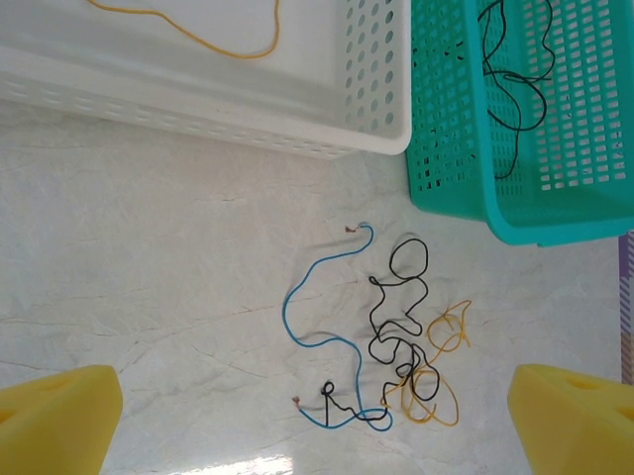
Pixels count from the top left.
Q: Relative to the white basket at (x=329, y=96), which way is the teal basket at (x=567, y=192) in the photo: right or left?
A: right
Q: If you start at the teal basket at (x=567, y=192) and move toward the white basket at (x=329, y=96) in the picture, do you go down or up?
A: up
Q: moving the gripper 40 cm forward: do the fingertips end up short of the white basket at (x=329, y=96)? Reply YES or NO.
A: NO
